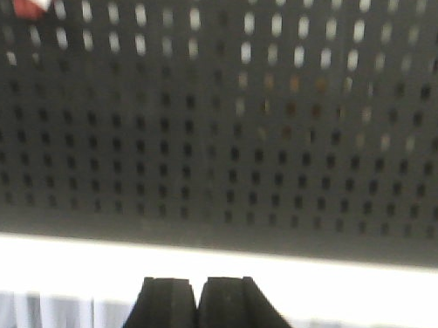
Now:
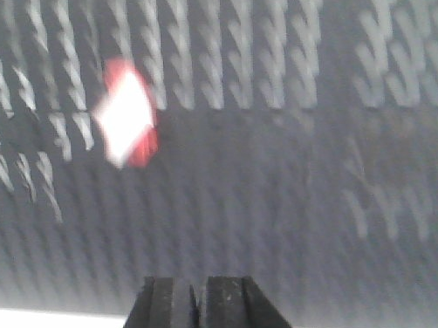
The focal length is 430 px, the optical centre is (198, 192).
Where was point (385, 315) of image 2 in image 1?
[258, 203]
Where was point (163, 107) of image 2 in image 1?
out of view
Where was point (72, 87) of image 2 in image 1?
out of view
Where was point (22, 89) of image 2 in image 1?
out of view
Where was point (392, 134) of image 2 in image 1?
[268, 22]
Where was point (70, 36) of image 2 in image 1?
out of view
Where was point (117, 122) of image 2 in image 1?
out of view
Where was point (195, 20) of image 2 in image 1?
out of view
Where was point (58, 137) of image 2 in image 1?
out of view
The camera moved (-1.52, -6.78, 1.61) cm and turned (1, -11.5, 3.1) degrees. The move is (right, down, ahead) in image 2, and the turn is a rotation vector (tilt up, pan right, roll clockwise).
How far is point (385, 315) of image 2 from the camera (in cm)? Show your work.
In image 1: (258, 203)
Lens distortion: small
Without the rotation = (258, 203) rotated by (-1, 11.5, -3.1) degrees = (351, 205)
Parallax in y = 205 - 315 = -110 px
Pixels from centre = 205 - 192 = 13 px
Depth = (focal length * move down - pixels from centre * move ahead) / parallax = (430 * (-6.78) - 13 * 1.61) / (-110) = (-2915.4 - 20.93) / (-110) = -2936.33 / (-110) = 26.7 cm
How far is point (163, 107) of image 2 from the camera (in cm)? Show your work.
In image 1: out of view, so can't triangulate
Estimated depth ≈ 24.3 cm
